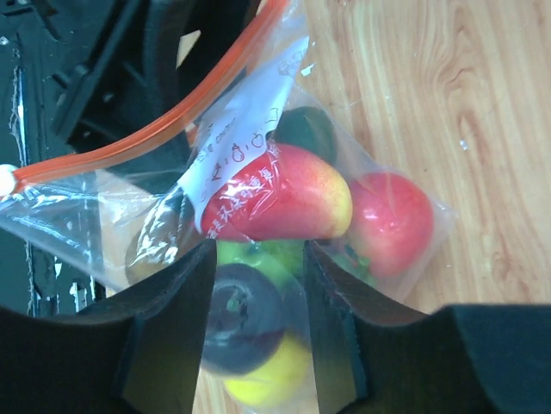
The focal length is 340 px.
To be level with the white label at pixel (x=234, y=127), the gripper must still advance 65 mm.
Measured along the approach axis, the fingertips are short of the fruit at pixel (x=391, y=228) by 48 mm.
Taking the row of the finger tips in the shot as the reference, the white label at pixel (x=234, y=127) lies above it.
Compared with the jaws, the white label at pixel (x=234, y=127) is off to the left.
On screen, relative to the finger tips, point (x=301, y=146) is higher.
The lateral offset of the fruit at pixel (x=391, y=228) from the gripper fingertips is 84 mm to the right.
